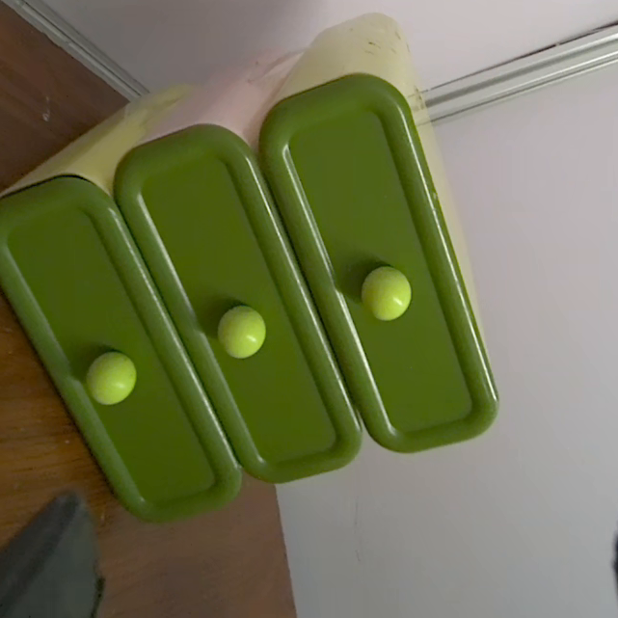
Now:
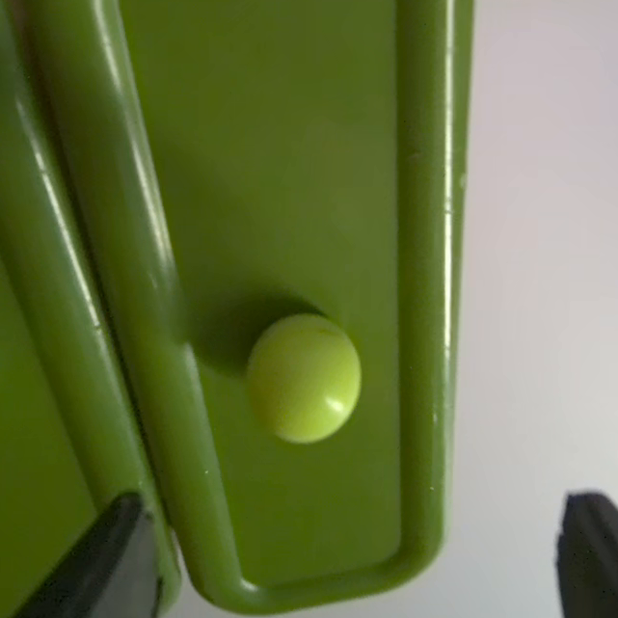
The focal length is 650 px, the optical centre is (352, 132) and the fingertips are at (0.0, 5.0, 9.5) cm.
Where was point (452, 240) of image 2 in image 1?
[441, 225]
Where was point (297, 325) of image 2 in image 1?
[379, 271]
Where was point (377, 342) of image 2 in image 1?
[418, 274]
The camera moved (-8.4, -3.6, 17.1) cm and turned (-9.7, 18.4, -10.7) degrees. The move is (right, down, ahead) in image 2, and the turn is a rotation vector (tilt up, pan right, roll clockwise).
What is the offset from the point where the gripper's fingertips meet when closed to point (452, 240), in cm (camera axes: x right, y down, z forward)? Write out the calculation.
In image 1: (441, 225)
Lens distortion: small
Without the rotation = (441, 225) rotated by (9.7, -18.4, 10.7) degrees = (223, 110)
Shift in x = 223 - 452 = -229 px
Pixels from centre = 223 - 352 = -129 px
Depth = (focal length * move right - pixels from centre * move ahead) / shift = (650 * (-8.4) - (-129) * 17.1) / (-229) = (-5460 - (-2205.9)) / (-229) = -3254.1 / (-229) = 14.2 cm
Right of the camera ~ 2.2 cm
Down from the camera ~ 2.2 cm
From the fingertips = (right, down, depth) - fingertips = (2.2, 2.2, 14.2) - (0.0, 5.0, 9.5) = (2.2, -2.8, 4.7) cm
Is that point where the fingertips would close? no
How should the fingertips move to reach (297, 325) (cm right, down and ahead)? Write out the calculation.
In image 1: (379, 271)
Lens distortion: small
Without the rotation = (379, 271) rotated by (9.7, -18.4, 10.7) degrees = (151, 145)
Shift in y = 145 - 325 = -180 px
Pixels from centre = 145 - 132 = 13 px
Depth = (focal length * move down - pixels from centre * move ahead) / shift = (650 * (-3.6) - 13 * 17.1) / (-180) = (-2340 - 222.3) / (-180) = -2562.3 / (-180) = 14.2 cm
Right of the camera ~ -1.2 cm
Down from the camera ~ 3.9 cm
From the fingertips = (right, down, depth) - fingertips = (-1.2, 3.9, 14.2) - (0.0, 5.0, 9.5) = (-1.2, -1.1, 4.7) cm
Is that point where the fingertips would close? no
